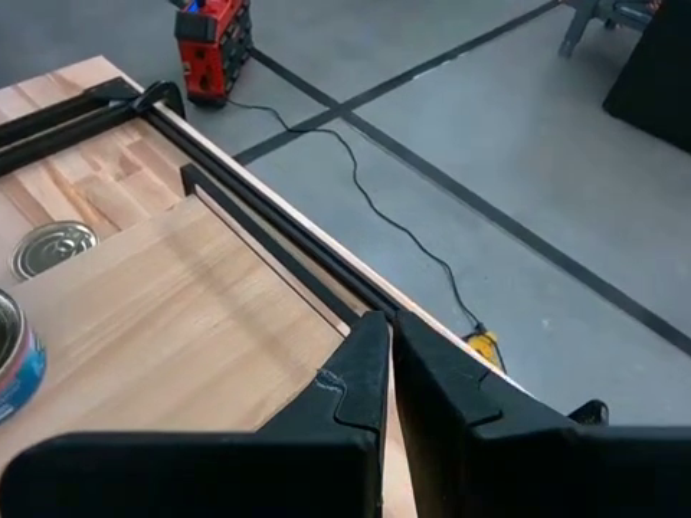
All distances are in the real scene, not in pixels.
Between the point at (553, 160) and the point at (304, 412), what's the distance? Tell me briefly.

Estimated: 2.24 m.

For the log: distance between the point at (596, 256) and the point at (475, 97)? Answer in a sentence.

I'd say 1.05 m.

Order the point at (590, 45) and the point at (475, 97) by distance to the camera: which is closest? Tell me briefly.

The point at (475, 97), by the look of it.

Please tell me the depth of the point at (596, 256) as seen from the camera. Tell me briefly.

1.72 m.

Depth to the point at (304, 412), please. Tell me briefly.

Maybe 0.06 m.

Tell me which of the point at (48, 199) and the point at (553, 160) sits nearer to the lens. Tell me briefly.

The point at (48, 199), it seems.

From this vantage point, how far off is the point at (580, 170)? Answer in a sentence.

It's roughly 2.01 m from the lens.

